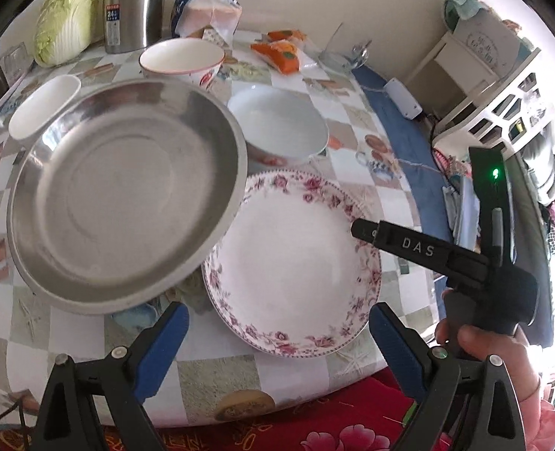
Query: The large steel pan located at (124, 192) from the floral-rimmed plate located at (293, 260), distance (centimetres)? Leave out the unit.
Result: 17.2
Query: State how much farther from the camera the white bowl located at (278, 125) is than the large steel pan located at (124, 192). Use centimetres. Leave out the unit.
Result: 8.8
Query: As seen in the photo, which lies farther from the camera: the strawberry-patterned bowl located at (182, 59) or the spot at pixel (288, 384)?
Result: strawberry-patterned bowl located at (182, 59)
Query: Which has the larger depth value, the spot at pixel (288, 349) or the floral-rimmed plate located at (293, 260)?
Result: floral-rimmed plate located at (293, 260)
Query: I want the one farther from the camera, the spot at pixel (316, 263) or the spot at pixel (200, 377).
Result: spot at pixel (316, 263)
